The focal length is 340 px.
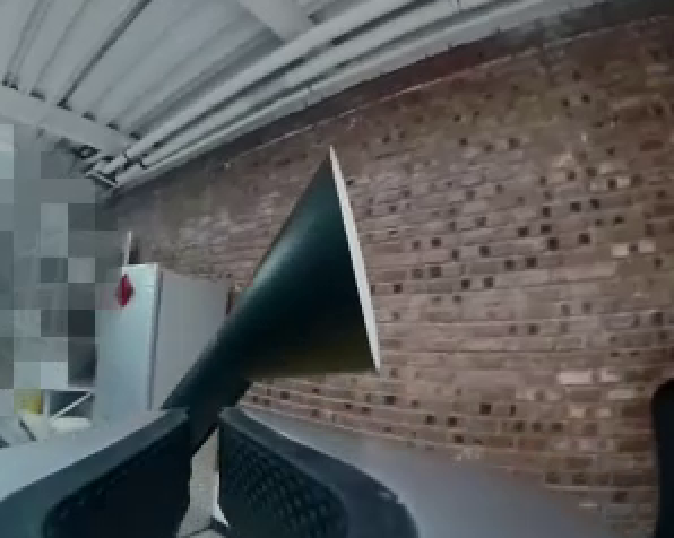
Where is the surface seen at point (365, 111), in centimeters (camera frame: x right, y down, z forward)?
(18.1, -80.7, 174.8)

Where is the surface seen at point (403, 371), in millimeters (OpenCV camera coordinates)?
(285, 420, 1469)

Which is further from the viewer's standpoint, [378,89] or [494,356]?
[378,89]

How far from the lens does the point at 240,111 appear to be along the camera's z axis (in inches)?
73.85

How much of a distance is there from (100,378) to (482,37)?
260.8 centimetres

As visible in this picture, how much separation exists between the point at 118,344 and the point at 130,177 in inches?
67.54

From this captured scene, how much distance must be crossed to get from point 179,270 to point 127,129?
4.801ft

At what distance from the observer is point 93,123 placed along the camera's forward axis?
2230mm

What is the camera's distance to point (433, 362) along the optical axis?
1.423 metres

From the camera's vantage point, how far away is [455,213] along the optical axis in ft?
4.826

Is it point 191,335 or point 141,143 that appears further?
point 141,143

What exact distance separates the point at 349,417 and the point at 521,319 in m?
0.802

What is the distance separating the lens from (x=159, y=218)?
2515mm

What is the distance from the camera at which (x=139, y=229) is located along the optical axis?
8.686 ft

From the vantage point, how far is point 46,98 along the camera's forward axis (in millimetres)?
1820

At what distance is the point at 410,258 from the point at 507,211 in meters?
0.430

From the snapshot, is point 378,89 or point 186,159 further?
point 186,159

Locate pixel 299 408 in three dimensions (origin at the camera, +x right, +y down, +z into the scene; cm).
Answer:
(-15.4, 68.2, 165.2)

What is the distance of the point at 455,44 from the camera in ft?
5.060

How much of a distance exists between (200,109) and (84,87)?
109.3 centimetres

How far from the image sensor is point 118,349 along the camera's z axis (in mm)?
1479
